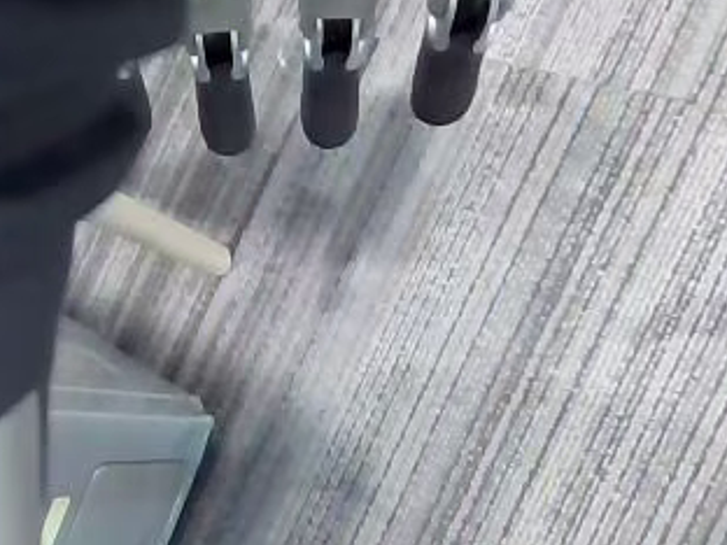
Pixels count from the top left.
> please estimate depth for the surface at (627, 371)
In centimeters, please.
approximately 44.6 cm
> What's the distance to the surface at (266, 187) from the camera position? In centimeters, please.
approximately 53.6 cm
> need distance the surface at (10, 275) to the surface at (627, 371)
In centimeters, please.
approximately 42.5 cm
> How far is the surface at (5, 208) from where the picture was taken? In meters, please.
approximately 0.057 m
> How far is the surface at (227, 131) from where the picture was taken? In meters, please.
approximately 0.190 m
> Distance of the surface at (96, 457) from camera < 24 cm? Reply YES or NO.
NO
